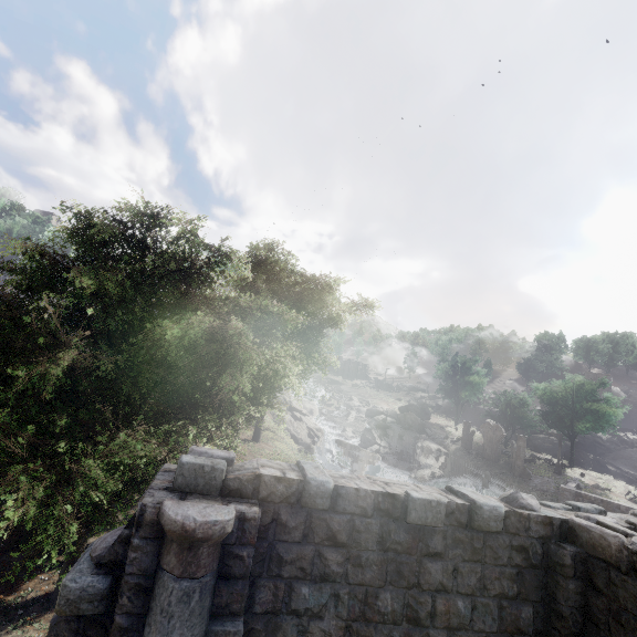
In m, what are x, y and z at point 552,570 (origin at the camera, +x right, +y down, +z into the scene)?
(3.36, 3.62, 4.89)

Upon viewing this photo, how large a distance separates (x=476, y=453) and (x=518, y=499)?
4626cm

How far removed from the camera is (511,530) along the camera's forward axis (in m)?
4.93

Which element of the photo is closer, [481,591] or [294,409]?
[481,591]

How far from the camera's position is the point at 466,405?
75741 millimetres

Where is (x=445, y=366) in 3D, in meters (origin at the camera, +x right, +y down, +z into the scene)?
(24.95, 9.67, 68.36)

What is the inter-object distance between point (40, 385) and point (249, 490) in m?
4.03

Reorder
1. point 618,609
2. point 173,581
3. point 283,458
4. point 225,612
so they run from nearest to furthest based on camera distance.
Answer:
point 173,581 → point 225,612 → point 618,609 → point 283,458

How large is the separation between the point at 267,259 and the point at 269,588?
61.7ft

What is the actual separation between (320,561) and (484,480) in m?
43.6

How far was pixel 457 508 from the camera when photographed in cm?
482

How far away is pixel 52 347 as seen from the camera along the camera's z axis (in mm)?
6379

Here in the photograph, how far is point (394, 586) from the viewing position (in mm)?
4515

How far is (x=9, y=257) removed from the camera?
214ft

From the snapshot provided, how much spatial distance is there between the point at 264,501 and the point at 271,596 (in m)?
1.10

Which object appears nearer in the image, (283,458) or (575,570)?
(575,570)

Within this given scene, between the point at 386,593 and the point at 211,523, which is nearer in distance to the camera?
the point at 211,523

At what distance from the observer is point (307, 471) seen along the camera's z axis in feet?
15.2

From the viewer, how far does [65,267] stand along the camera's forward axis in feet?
25.9

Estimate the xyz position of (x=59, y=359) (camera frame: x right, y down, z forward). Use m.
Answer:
(-4.27, 0.71, 6.01)

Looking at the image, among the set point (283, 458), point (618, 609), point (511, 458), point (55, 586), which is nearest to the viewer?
point (618, 609)

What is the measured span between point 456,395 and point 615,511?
32.9m

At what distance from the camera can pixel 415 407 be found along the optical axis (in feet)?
197
